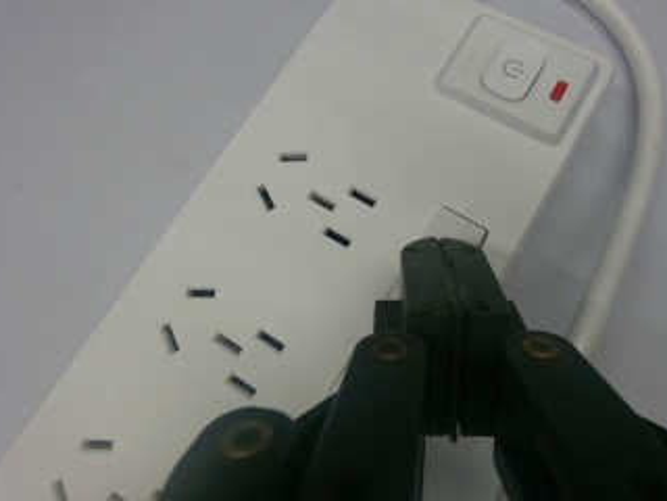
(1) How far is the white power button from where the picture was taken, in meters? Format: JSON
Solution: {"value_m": 0.124}
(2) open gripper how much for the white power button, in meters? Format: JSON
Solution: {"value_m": 0.013}
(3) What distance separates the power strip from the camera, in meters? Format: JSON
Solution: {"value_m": 0.123}
